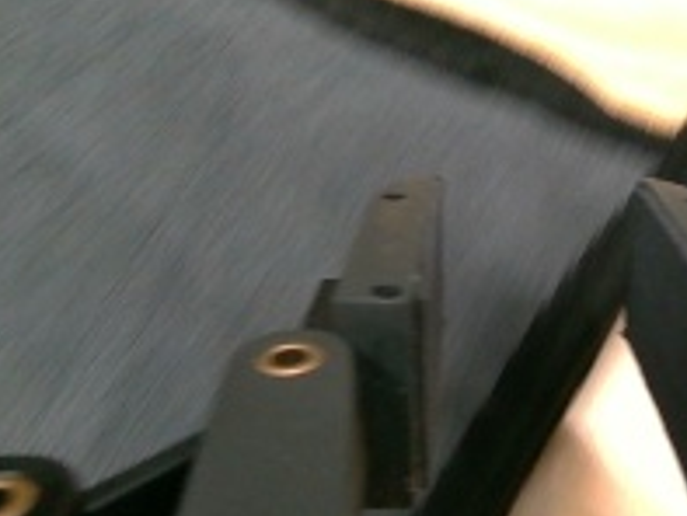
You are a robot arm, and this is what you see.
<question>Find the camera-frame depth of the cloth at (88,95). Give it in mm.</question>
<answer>162 millimeters</answer>
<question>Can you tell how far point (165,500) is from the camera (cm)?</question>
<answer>6.7 centimeters</answer>
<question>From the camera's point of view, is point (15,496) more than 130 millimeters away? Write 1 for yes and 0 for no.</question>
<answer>0</answer>
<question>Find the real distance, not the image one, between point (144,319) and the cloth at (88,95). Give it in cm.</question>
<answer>6.1 centimeters</answer>
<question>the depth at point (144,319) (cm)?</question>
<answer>12.3 centimeters</answer>
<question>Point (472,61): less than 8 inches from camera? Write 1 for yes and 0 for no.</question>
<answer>1</answer>
